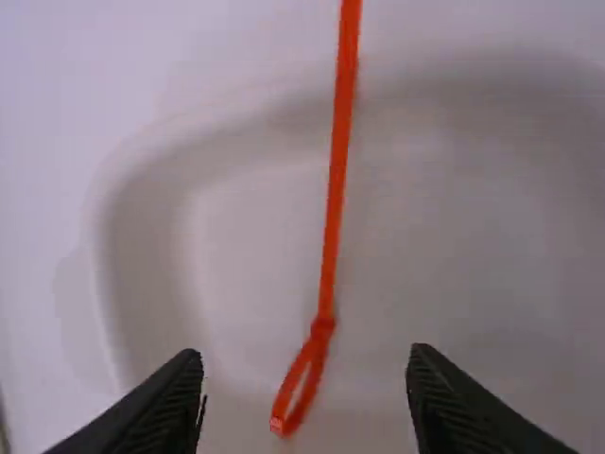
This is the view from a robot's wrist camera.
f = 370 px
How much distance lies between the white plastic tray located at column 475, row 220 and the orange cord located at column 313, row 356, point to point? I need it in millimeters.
89 millimeters.
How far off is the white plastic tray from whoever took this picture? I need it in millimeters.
138 millimeters.
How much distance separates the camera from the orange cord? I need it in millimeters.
167 millimeters.
